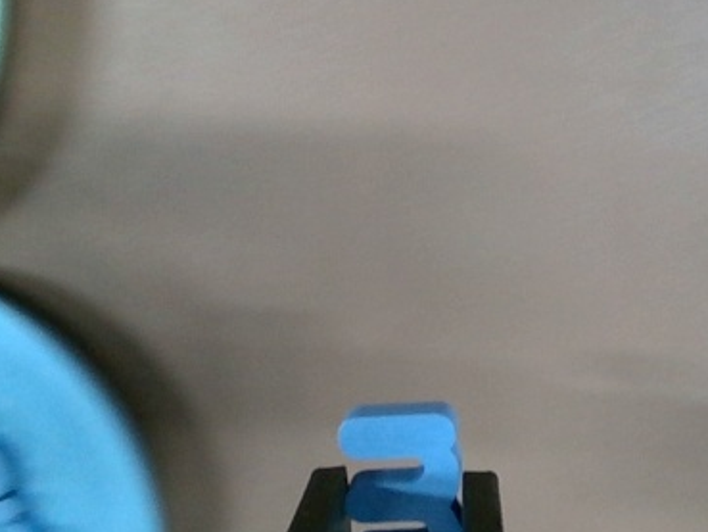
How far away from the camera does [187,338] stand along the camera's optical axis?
27.4cm

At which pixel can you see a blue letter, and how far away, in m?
(400, 500), 0.144 m

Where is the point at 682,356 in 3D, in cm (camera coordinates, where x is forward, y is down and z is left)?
(23.7, 3.0, -11.0)

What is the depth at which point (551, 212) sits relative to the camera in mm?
237

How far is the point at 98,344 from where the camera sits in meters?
0.28

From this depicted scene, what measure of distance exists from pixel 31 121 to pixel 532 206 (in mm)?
173

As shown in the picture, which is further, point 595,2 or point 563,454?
point 563,454

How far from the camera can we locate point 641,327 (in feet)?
0.78

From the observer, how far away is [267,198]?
10.10 inches

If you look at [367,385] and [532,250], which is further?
[367,385]

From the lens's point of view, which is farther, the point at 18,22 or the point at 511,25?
the point at 18,22

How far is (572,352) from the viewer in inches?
9.65

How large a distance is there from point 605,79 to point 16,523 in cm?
26.7

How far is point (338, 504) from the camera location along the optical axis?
0.484 feet

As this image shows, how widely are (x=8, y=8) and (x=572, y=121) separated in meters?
0.19

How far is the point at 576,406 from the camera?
0.817 ft

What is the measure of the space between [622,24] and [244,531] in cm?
22.3

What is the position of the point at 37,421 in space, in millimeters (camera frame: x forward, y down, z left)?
(283, 55, 112)
